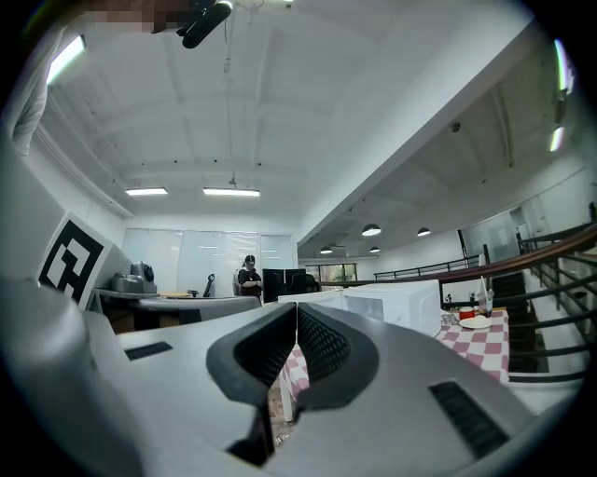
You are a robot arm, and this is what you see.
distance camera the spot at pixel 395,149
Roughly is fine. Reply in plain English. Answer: The spot at pixel 395,149 sits about 1.1 m away.
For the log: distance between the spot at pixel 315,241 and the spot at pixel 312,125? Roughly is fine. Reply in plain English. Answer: Close to 4.3 m.
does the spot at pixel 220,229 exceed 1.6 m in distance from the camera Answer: Yes
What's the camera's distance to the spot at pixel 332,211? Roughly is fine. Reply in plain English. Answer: Roughly 2.4 m.
